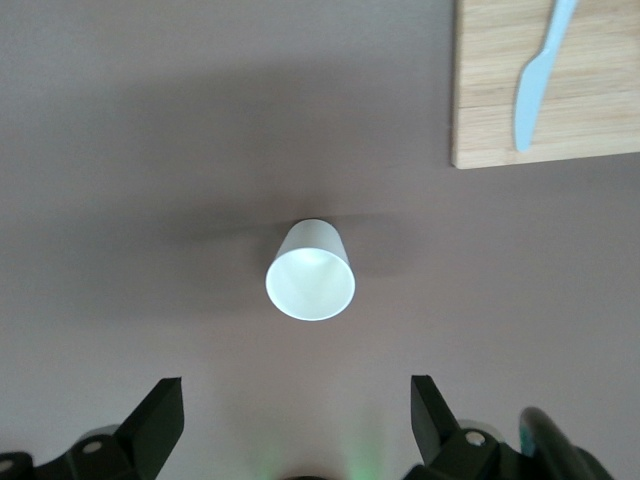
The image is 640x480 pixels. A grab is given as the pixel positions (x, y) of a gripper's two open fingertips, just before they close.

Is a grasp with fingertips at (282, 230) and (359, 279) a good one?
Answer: Yes

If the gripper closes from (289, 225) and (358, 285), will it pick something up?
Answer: Yes

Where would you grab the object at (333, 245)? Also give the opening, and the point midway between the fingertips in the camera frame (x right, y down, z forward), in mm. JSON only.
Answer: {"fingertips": [[263, 266], [360, 272]], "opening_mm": 90, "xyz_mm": [-10, 26, 360]}

